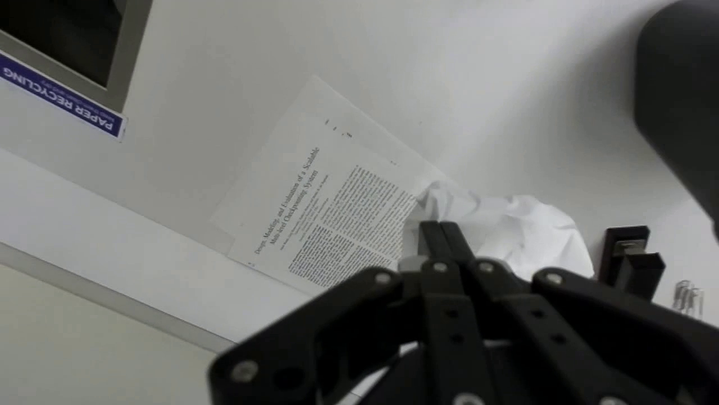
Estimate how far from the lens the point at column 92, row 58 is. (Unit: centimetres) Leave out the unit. 36.5
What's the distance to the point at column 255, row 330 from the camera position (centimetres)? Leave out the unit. 57.1
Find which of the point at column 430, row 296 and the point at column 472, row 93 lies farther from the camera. point at column 472, row 93
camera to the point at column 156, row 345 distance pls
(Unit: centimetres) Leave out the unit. 63.2
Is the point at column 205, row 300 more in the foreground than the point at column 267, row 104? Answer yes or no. No.
